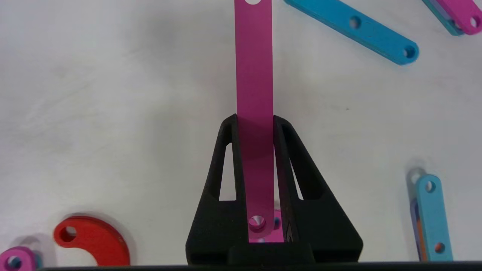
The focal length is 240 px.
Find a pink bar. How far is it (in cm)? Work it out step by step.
Location: (253, 23)
Opposite edges: (238, 119), (273, 118)
Span in pixels = √((273 - 238)² + (119 - 118)²) = 35 px
Physical span ≈ 1.7 cm
Distance from the camera = focal length × physical span / span in pixels = 240 × 1.7 / 35 = 11.7 cm
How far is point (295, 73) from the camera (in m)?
0.184
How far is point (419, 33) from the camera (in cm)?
19.9
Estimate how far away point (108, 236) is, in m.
0.160
